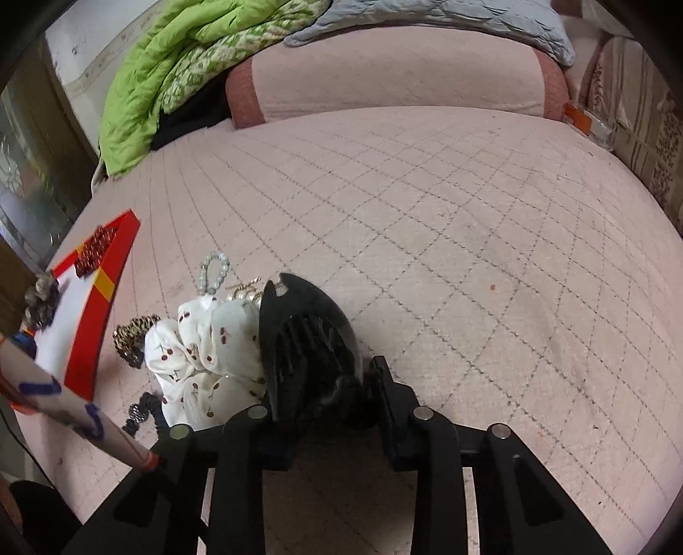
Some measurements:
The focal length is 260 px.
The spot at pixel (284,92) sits 41.5 cm from the camera.
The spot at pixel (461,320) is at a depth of 14.3 cm.
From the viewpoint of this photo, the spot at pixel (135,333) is 14.8 cm away.
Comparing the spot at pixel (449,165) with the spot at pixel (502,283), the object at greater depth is the spot at pixel (449,165).
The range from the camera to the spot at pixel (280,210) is 23.4 cm.
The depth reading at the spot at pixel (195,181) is 32.8 cm.
